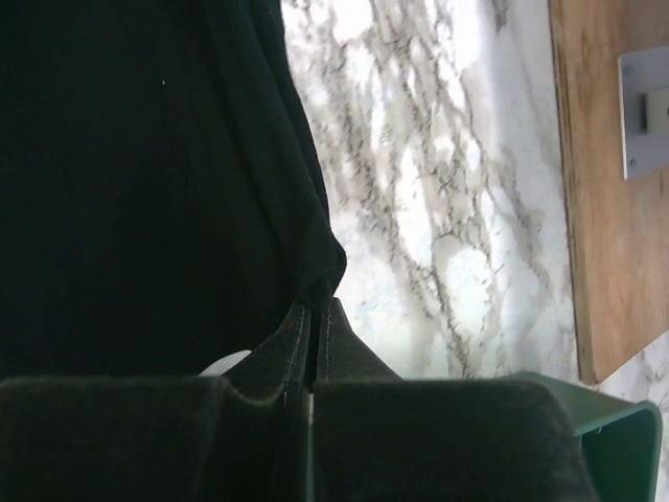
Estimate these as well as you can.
Give me the direct distance from point [589, 284] to point [522, 328]. Report lengths in centimetres. Number only.
7.3
How far apart are point [550, 236] and point [584, 110] in real space, point to point? Report lengths in centimetres. Number only.
9.8
Point [584, 110] vs point [180, 305], which is nearer the lens?
point [180, 305]
I want to know how far point [180, 305] is from point [573, 21]. Report lengths in centimetres. Number only.
32.3
Between point [589, 284] and point [573, 21], which is nearer the lens?
point [573, 21]
Give the depth of point [522, 328] relative to the camera. Report lengths in centimetres. Number only.
31.8
What depth does the camera see point [480, 360] at? Report lengths in centimetres. Number only.
29.8
